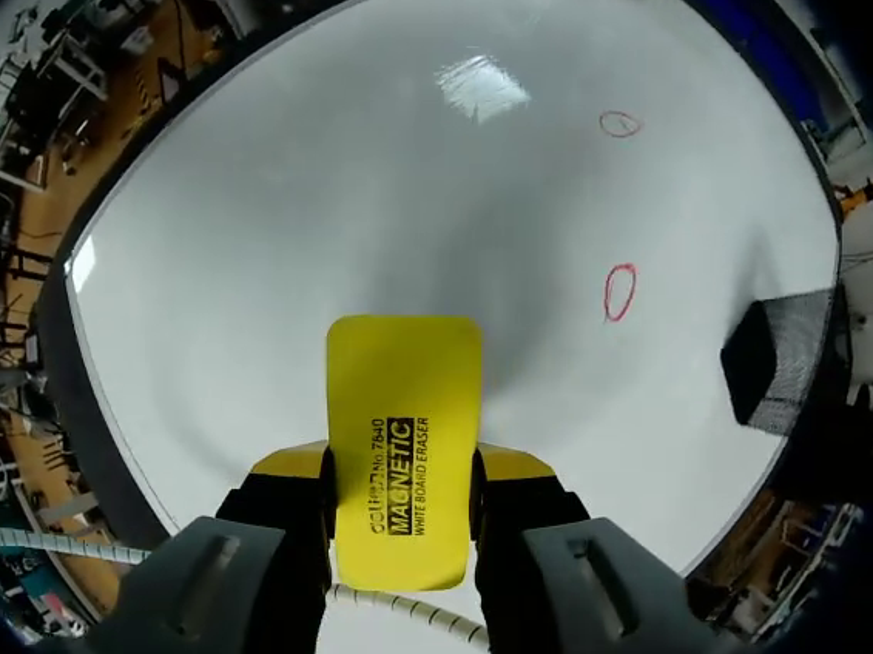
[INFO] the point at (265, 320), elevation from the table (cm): 0.0
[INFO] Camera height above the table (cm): 16.1
